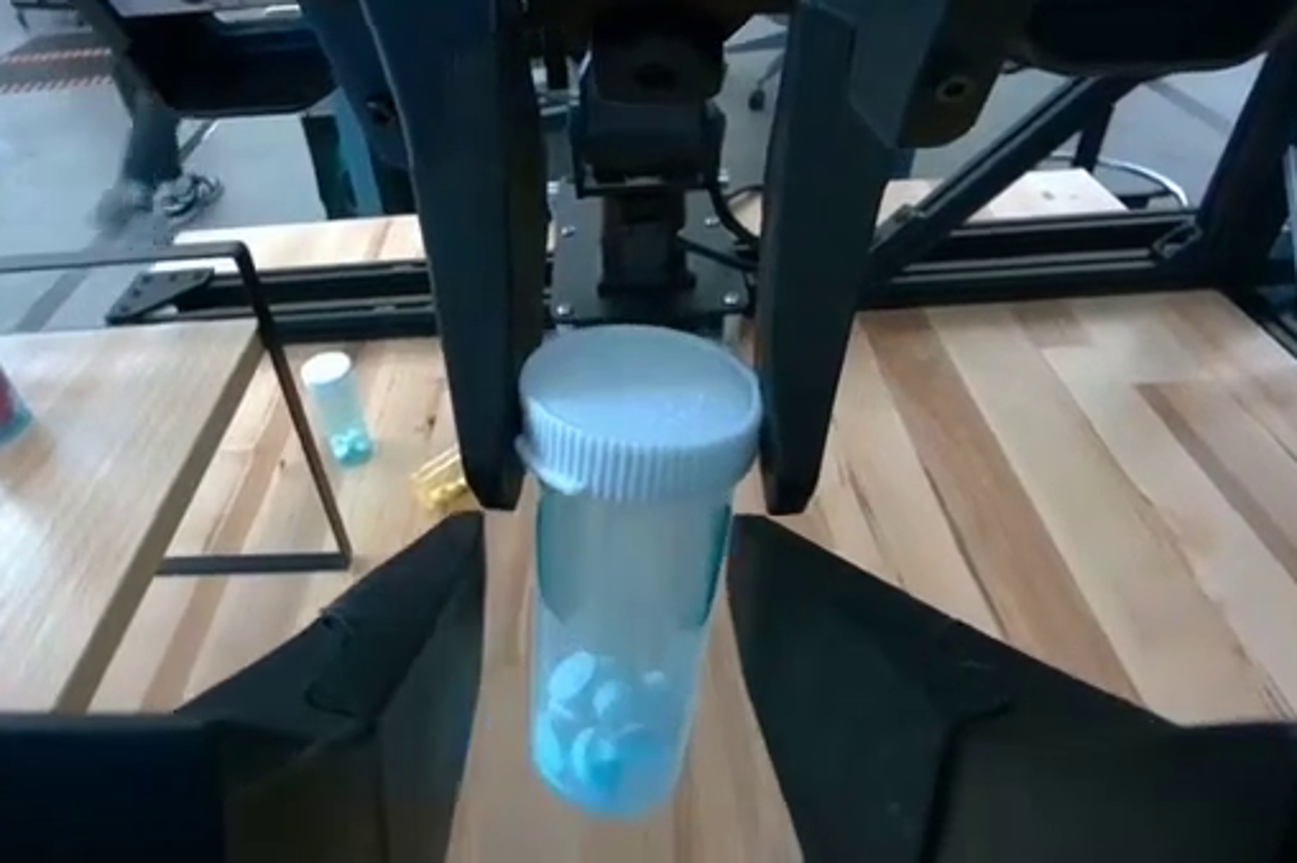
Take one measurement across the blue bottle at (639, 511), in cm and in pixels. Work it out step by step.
Actual span: about 7.0 cm
Edge pixels: (639, 328), (639, 813)
Span in pixels = 813 - 328 = 485 px
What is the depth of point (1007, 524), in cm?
39.1
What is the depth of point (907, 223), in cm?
49.8
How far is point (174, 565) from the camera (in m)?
0.423
